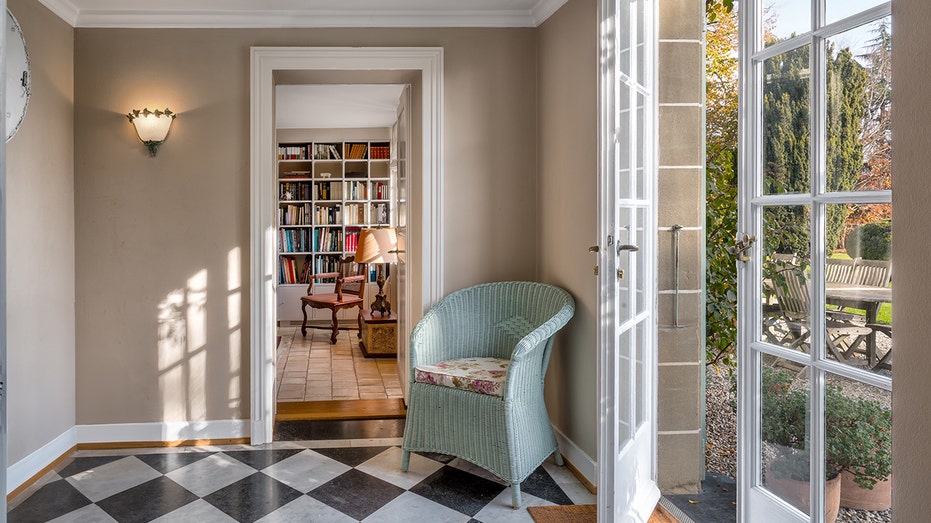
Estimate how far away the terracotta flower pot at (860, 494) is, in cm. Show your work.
Endpoints: (840, 491), (891, 491)
Actual span ≈ 11.5 cm
Apparent span = 891 − 840 = 51 px
Focal length ≈ 670 px
Depth = focal length × actual span / apparent span = 670 × 11.5 / 51 = 151.1 cm
